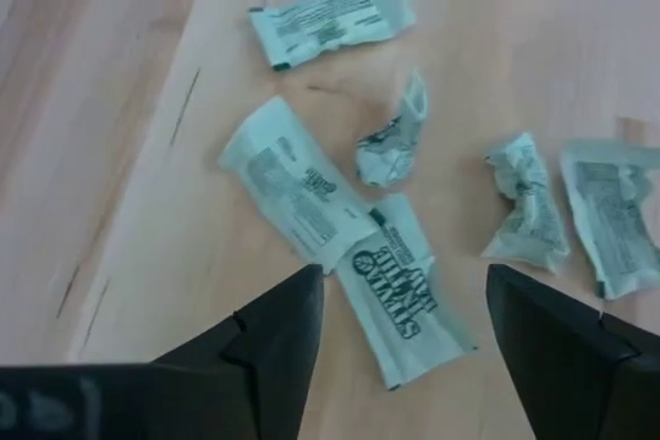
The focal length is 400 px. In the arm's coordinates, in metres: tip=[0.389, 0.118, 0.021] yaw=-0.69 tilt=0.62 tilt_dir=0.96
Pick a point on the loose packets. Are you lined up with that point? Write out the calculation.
Loose packets: pixel (397, 287)
Spot straight below the gripper: (414, 293)
Offset right in the image ≈ -0.005 m
Offset up in the image ≈ 0.002 m
Image right, in the arm's axes = (cos(yaw), sin(yaw)) = (cos(-0.69), sin(-0.69)) = (0.771, -0.637)
Image up, in the arm's axes = (-sin(yaw), cos(yaw)) = (0.637, 0.771)
Move = offset right × image right + offset up × image up = -0.005 × (0.771, -0.637) + 0.002 × (0.637, 0.771) = (-0.003, 0.005) m
Target = tip + move = (0.389, 0.118) + (-0.003, 0.005) = (0.386, 0.123) m
Length of the move = √((-0.003)² + 0.005²) = 0.006 m
Lined up (within 0.02 m)? 0.006 < 0.02, so yes
